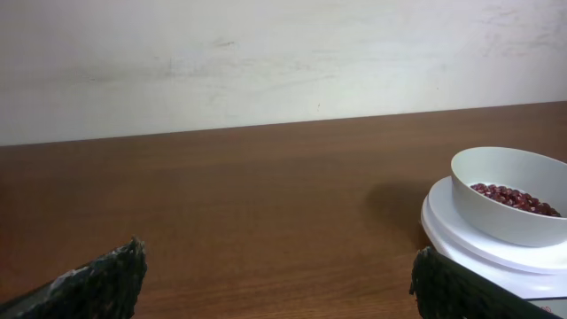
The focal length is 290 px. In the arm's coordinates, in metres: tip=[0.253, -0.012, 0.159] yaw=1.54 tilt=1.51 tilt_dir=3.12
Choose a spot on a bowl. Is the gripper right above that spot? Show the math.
Bowl: pixel (524, 171)
Spot straight below the gripper: below the picture
Offset right in the picture ≈ 0.258 m
Offset up in the picture ≈ 0.202 m
Picture right, in the arm's axes = (cos(yaw), sin(yaw)) = (cos(1.54), sin(1.54)) = (0.031, 1.000)
Picture up, in the arm's axes = (-sin(yaw), cos(yaw)) = (-1.000, 0.031)
Move = offset right × picture right + offset up × picture up = 0.258 × (0.031, 1.000) + 0.202 × (-1.000, 0.031) = (-0.194, 0.264) m
Target = tip + move = (0.253, -0.012) + (-0.194, 0.264) = (0.059, 0.252) m
Length of the move = √((-0.194)² + 0.264²) = 0.328 m
Lined up (within 0.02 m)? 0.328 ≥ 0.02, so no
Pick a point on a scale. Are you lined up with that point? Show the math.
Scale: pixel (526, 269)
Spot straight below the gripper: below the picture
Offset right in the picture ≈ 0.206 m
Offset up in the picture ≈ 0.106 m
Picture right, in the arm's axes = (cos(yaw), sin(yaw)) = (cos(1.54), sin(1.54)) = (0.031, 1.000)
Picture up, in the arm's axes = (-sin(yaw), cos(yaw)) = (-1.000, 0.031)
Move = offset right × picture right + offset up × picture up = 0.206 × (0.031, 1.000) + 0.106 × (-1.000, 0.031) = (-0.100, 0.209) m
Target = tip + move = (0.253, -0.012) + (-0.100, 0.209) = (0.153, 0.197) m
Length of the move = √((-0.100)² + 0.209²) = 0.232 m
Lined up (within 0.02 m)? 0.232 ≥ 0.02, so no
